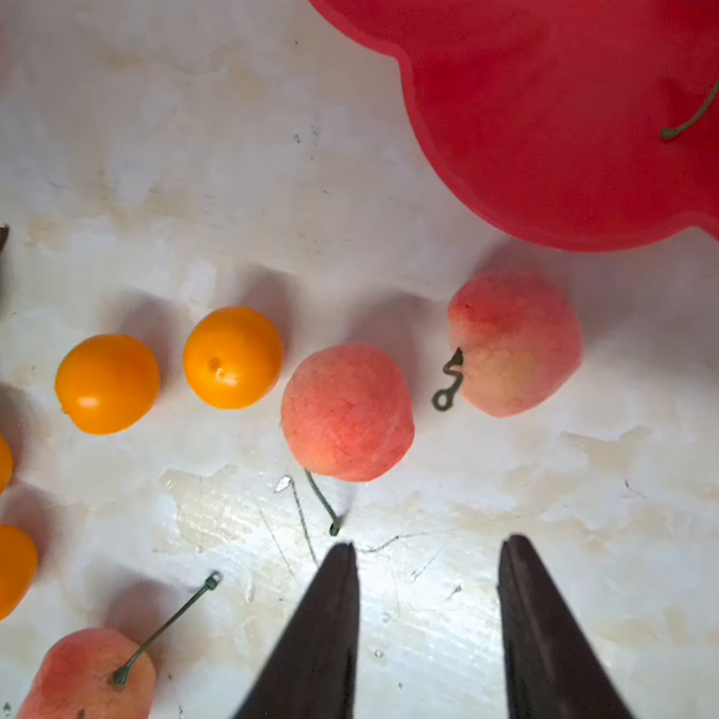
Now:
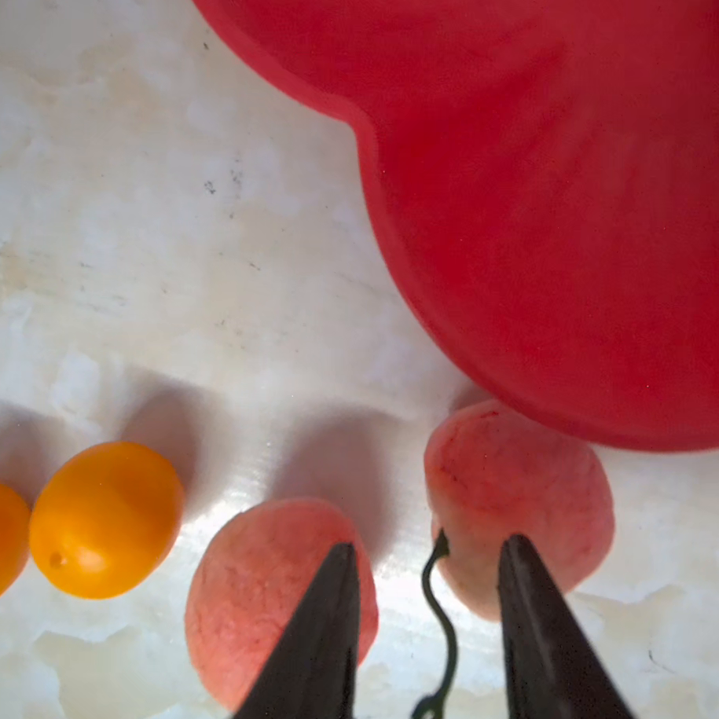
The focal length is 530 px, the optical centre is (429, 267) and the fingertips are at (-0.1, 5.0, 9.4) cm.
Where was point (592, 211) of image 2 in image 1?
[565, 133]
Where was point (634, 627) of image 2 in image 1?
[613, 460]
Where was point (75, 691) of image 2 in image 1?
[190, 517]
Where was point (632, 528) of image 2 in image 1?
[607, 380]
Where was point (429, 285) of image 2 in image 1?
[447, 157]
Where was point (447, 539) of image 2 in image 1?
[461, 352]
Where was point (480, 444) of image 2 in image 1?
[483, 285]
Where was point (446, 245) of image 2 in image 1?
[461, 136]
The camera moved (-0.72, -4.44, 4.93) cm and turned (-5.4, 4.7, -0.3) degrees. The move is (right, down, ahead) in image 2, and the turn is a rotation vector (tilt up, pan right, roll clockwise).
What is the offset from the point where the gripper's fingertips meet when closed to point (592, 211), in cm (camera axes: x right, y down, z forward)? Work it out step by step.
Match in image 1: (565, 133)
Lens distortion: small
Corrected for the turn = (565, 133) rotated by (5.4, -4.7, 0.3) degrees = (524, 82)
Parallax in y = 82 - 211 = -129 px
Pixels from centre = 82 - 267 = -185 px
Depth = (focal length × move down - pixels from centre × move ahead) / parallax = (530 × (-4.44) - (-185) × 4.93) / (-129) = (-2353.2 - (-912.05)) / (-129) = -1441.15 / (-129) = 11.2 cm
Right of the camera = (x - centre x) × depth / focal length = (592 - 429) × 11.2 / 530 = 3.4 cm
Down from the camera = (y - centre y) × depth / focal length = (211 - 267) × 11.2 / 530 = -1.2 cm
Offset = (right, down, depth) - fingertips = (3.4, -1.2, 11.2) - (-0.1, 5.0, 9.4) = (3.5, -6.2, 1.8) cm
If I closed now, would that point be between the fingertips? no
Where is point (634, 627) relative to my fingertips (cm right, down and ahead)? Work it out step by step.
Match in image 1: (613, 460)
Lens distortion: small
Corrected for the turn = (613, 460) rotated by (5.4, -4.7, 0.3) degrees = (560, 402)
Parallax in y = 402 - 627 = -225 px
Pixels from centre = 402 - 267 = 135 px
Depth = (focal length × move down - pixels from centre × move ahead) / parallax = (530 × (-4.44) - 135 × 4.93) / (-225) = (-2353.2 - 665.55) / (-225) = -3018.75 / (-225) = 13.4 cm
Right of the camera ≈ 5.2 cm
Down from the camera ≈ 8.6 cm
Offset = (right, down, depth) - fingertips = (5.2, 8.6, 13.4) - (-0.1, 5.0, 9.4) = (5.3, 3.6, 4.0) cm
If I closed now, would that point be between the fingertips? no
